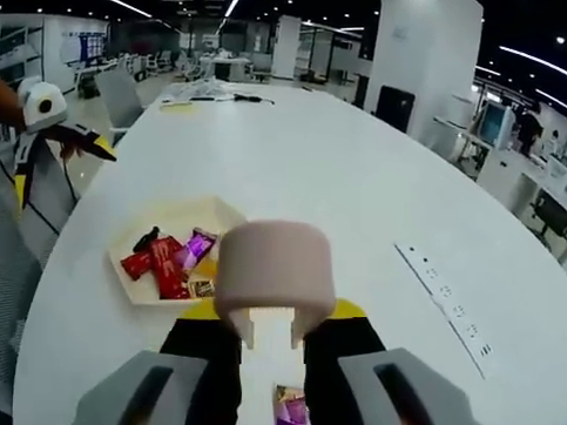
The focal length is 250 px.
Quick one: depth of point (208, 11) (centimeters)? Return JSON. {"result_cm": 480.1}
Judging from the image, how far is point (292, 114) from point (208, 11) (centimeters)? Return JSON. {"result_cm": 653.2}
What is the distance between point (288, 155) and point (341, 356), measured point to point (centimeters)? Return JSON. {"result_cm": 61.7}
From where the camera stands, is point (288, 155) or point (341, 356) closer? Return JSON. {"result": "point (341, 356)"}
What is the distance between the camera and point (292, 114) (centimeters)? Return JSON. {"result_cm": 102.8}
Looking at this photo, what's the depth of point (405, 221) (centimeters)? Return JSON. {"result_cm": 47.6}
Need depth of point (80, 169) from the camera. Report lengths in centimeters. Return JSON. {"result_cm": 201.5}
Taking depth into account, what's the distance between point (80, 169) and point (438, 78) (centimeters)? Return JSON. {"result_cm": 418.1}
